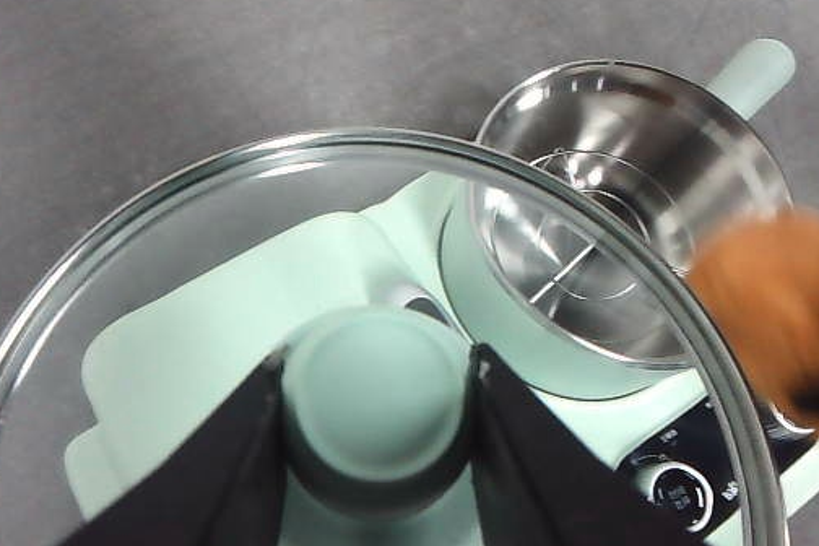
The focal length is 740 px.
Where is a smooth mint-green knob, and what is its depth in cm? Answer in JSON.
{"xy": [374, 376], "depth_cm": 11.2}
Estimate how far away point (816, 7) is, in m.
0.597
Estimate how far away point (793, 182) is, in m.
0.526
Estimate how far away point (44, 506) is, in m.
0.394
